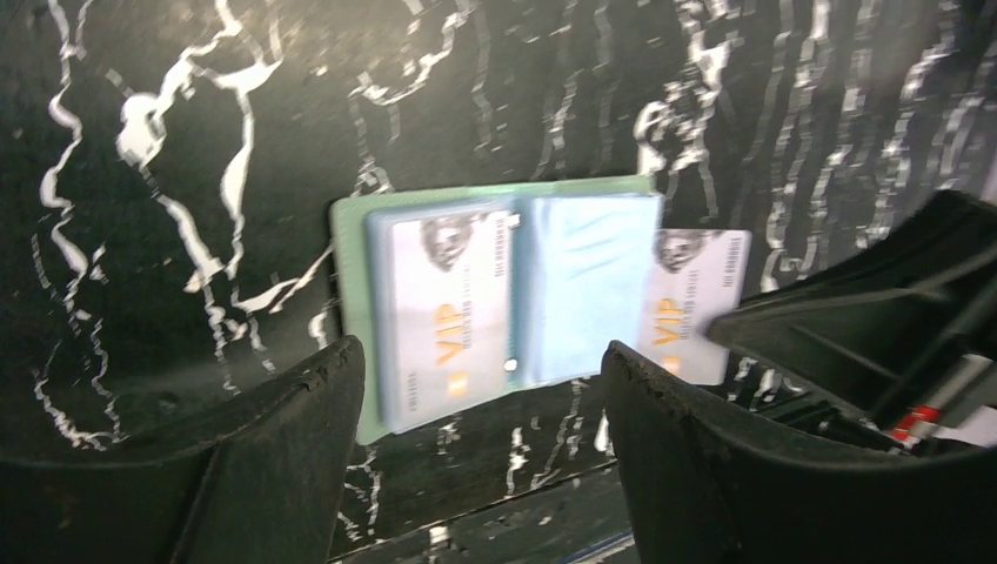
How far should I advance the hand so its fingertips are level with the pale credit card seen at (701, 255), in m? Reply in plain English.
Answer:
Depth-wise, along the approach, the pale credit card seen at (701, 255) lies in front of the fingers by 0.077 m.
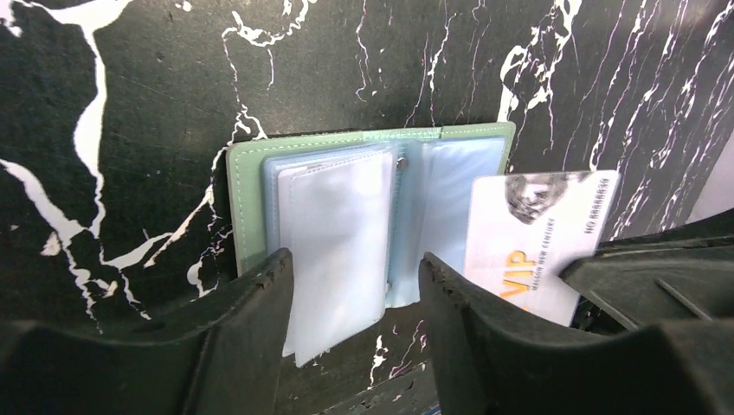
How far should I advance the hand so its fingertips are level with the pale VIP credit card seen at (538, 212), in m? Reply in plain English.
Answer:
Depth-wise, along the approach, the pale VIP credit card lies in front of the fingers by 0.010 m.
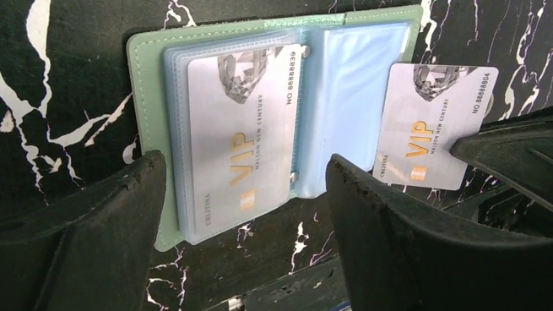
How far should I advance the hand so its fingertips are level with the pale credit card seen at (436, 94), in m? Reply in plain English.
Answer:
Depth-wise, along the approach, the pale credit card seen at (436, 94) lies in front of the fingers by 0.054 m.
